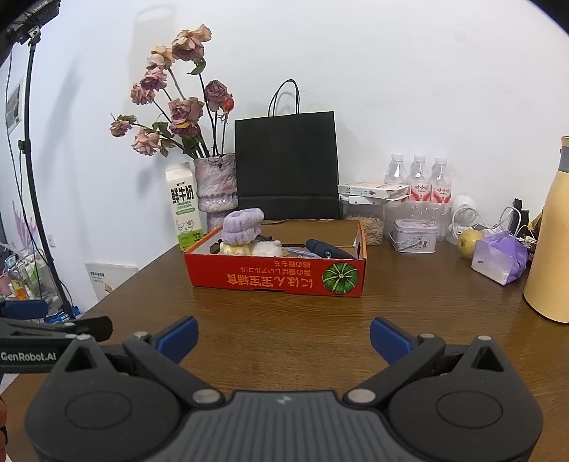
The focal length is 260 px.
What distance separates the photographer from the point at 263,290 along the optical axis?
1.530ft

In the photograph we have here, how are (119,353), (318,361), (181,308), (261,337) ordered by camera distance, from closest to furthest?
(119,353) → (318,361) → (261,337) → (181,308)

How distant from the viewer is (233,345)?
0.339m

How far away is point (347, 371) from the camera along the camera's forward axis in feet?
0.928

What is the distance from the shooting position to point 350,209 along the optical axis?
610 mm

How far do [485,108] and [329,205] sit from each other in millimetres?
547

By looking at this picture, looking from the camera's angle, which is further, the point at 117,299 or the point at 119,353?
the point at 117,299

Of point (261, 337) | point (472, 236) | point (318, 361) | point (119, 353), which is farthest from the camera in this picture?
point (472, 236)

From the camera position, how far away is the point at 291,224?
632 millimetres

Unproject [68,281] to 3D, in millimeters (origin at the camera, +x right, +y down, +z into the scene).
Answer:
(-1335, 157, 1222)

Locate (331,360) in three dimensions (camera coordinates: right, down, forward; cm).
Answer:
(5.7, 12.6, 30.3)

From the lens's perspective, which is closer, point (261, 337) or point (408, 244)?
point (261, 337)

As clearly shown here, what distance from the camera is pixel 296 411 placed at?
0.051 meters

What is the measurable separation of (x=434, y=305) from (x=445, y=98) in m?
0.549

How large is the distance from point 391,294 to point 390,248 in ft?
0.674

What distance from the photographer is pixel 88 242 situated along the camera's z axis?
1028mm

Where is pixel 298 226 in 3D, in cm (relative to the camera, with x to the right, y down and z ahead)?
(3.2, -7.1, 62.9)

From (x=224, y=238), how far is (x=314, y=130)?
0.308 meters

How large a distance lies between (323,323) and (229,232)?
235mm

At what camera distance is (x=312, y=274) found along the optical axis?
0.423 m

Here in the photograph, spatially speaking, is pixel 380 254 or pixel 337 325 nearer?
pixel 337 325

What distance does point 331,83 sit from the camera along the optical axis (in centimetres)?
57.8

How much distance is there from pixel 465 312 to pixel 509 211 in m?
0.493
